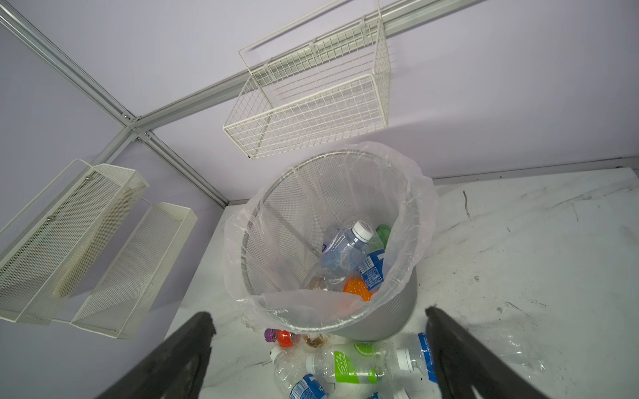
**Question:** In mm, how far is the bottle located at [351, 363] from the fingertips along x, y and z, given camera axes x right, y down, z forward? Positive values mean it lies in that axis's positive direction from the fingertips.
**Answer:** (65, 233, 304)

